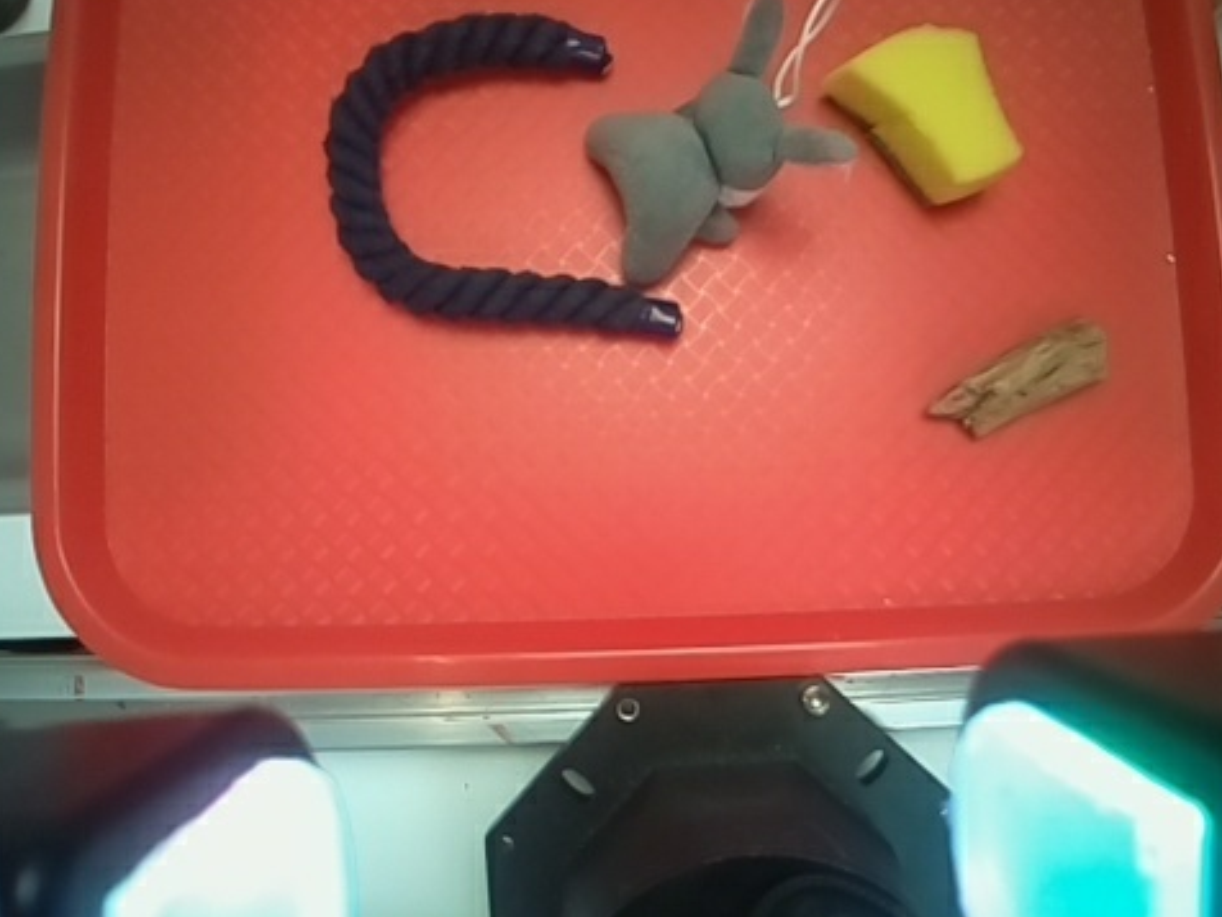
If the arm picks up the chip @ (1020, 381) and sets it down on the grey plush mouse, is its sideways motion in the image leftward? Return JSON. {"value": "yes"}
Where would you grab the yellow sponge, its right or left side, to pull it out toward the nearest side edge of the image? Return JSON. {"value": "right"}
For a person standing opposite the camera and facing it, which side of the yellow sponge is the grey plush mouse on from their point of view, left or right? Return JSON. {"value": "right"}
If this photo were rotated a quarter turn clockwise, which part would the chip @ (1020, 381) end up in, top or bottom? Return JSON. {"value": "bottom"}
